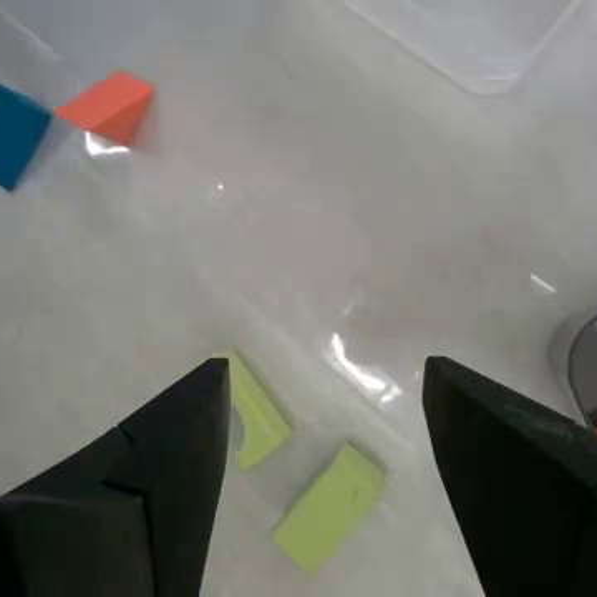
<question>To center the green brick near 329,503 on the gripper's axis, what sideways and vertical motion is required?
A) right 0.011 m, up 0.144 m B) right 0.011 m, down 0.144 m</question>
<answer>B) right 0.011 m, down 0.144 m</answer>
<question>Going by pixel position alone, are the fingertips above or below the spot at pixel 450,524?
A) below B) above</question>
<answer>B) above</answer>
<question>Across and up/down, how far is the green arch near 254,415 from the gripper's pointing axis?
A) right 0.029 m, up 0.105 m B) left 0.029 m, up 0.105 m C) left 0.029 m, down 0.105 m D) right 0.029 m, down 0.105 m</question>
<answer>C) left 0.029 m, down 0.105 m</answer>
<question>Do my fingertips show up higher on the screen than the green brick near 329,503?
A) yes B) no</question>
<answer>A) yes</answer>
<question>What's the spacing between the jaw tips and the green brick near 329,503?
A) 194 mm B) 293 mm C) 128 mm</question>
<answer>A) 194 mm</answer>
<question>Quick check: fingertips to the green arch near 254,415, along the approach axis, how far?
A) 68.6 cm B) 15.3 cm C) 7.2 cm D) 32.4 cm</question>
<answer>B) 15.3 cm</answer>
